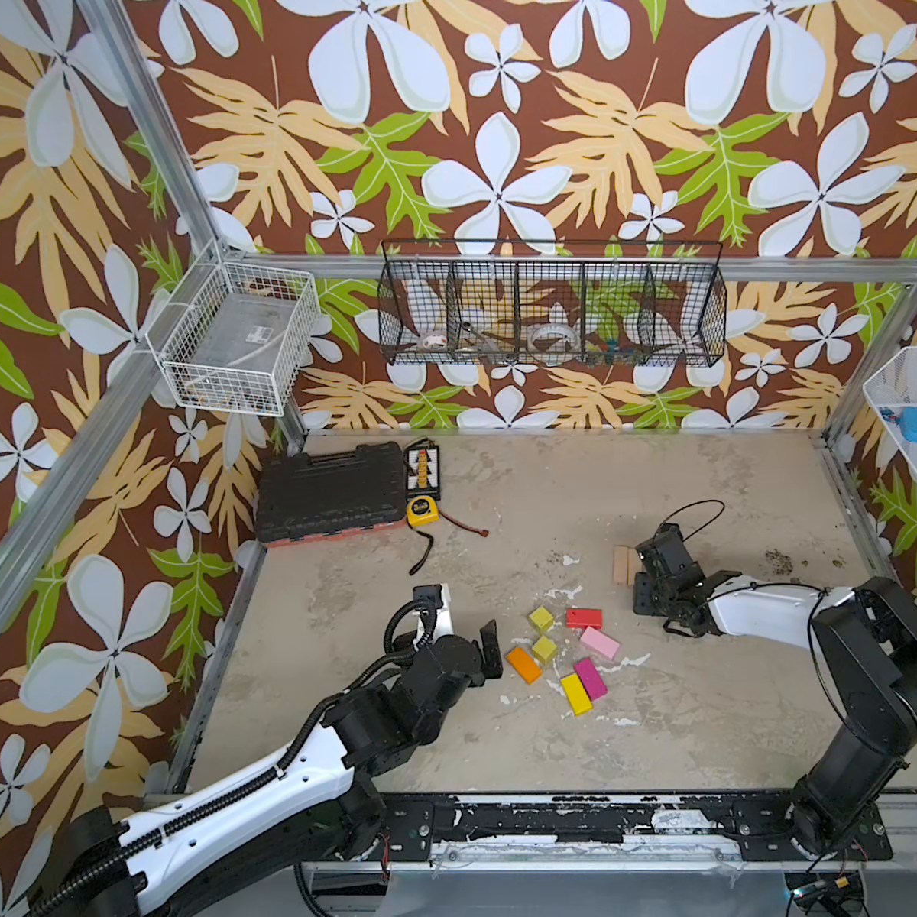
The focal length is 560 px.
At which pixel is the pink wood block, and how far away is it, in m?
(592, 637), 0.922 m
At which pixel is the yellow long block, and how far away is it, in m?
(577, 695), 0.871 m
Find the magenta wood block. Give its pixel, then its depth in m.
(595, 685), 0.879 m
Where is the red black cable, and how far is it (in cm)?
(481, 531), 106.6 cm
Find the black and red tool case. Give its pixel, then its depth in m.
(302, 494), 1.071 m
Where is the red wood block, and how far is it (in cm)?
(573, 618), 94.1 cm
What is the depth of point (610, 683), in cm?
88.7
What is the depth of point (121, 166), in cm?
74.1
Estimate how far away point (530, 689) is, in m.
0.88
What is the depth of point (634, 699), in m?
0.87
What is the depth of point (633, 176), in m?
0.85
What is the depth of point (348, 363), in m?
1.13
